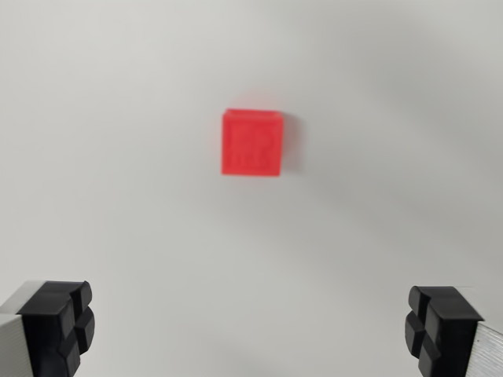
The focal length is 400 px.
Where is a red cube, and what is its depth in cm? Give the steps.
Location: (252, 131)
Opposite edges: (222, 141), (281, 144)
Apparent size = sqrt((281 - 222)^2 + (144 - 141)^2) = 59 px
Actual size: about 5.3 cm
Depth = focal length * actual size / apparent size = 400 * 5.3 / 59 = 35.9 cm
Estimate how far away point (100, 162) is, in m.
0.42
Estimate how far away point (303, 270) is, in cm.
45.7
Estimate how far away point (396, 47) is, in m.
0.39
